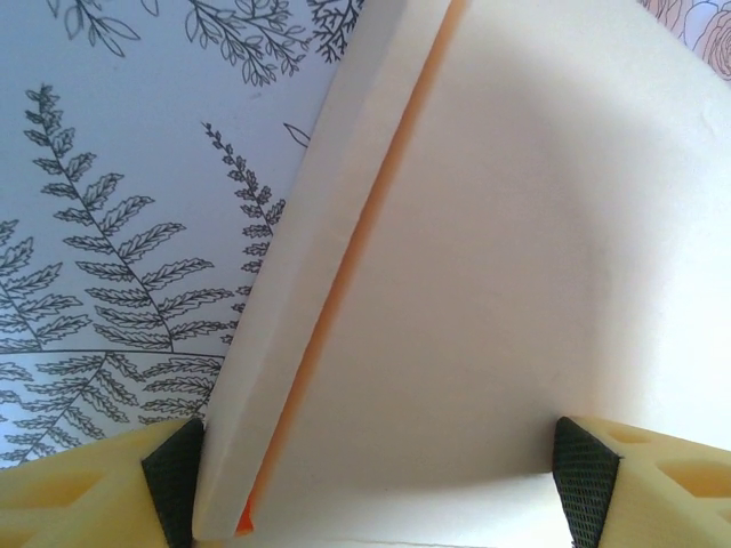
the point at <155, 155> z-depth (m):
0.088
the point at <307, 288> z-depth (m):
0.074
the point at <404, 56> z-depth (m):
0.072
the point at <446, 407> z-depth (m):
0.087
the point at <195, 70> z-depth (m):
0.087
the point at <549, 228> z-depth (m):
0.087
